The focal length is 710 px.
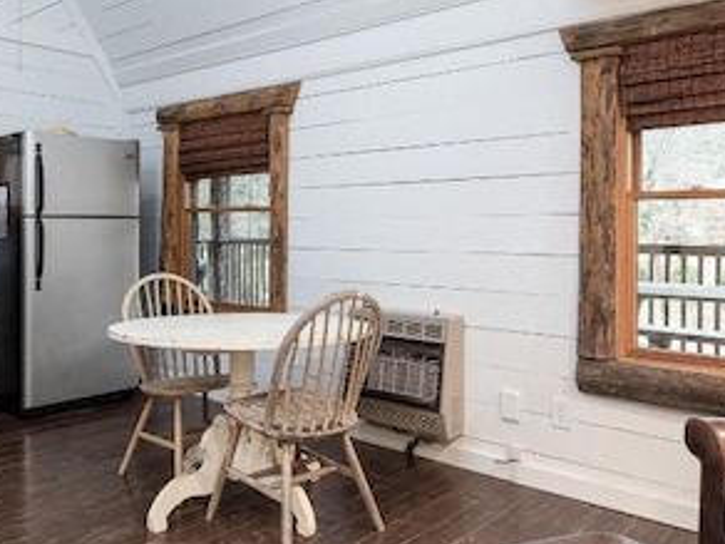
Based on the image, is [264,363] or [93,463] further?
[264,363]

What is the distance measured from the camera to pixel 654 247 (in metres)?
3.08

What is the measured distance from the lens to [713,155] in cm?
291

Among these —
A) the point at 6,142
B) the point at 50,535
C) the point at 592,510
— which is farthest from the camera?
the point at 6,142

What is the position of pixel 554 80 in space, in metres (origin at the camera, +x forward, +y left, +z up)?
(3.12, -0.82, 0.84)

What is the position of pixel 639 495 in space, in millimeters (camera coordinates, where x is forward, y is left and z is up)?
(2987, -1082, -878)

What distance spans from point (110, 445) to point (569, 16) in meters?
3.00

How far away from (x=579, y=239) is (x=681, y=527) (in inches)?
45.7

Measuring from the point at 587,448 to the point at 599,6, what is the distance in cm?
185

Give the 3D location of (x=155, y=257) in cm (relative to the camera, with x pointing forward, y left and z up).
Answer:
(504, 153, 12)

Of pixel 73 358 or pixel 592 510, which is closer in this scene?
pixel 592 510

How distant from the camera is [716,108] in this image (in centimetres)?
276

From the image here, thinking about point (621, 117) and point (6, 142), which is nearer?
point (621, 117)

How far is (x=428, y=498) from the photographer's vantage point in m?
3.08

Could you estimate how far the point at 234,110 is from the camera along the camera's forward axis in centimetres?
432

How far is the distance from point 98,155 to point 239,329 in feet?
6.91

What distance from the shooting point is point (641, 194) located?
9.90ft

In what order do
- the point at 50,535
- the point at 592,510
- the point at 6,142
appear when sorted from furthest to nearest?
the point at 6,142, the point at 592,510, the point at 50,535

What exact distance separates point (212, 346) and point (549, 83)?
1867 millimetres

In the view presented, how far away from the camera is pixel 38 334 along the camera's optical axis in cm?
404

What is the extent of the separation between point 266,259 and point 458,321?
151 cm

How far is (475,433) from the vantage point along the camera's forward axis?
3.44 metres

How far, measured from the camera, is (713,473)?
204cm
